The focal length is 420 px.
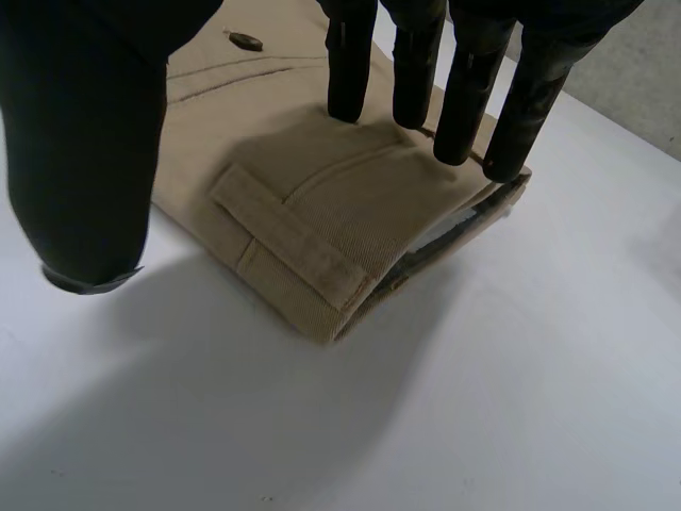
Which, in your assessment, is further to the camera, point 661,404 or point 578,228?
point 578,228

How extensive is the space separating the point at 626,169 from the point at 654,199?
52mm

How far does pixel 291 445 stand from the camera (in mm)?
119

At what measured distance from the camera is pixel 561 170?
34.4 centimetres

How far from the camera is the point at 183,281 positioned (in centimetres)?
14.3

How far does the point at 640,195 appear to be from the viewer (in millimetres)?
379

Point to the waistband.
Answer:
(289, 235)

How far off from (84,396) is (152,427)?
2.0cm

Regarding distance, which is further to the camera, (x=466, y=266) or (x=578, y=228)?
(x=578, y=228)

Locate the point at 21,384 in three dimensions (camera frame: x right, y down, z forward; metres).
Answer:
(-0.082, 0.034, 0.108)

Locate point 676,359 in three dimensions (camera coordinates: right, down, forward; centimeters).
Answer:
(17.5, 5.5, 21.4)

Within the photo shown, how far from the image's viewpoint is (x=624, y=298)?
238 mm

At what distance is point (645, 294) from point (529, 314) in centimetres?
11.0

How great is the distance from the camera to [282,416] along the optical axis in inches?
4.87

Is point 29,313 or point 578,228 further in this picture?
point 578,228

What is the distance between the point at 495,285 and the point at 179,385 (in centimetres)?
14.8

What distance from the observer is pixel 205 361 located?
0.418ft

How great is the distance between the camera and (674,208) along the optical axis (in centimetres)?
38.9
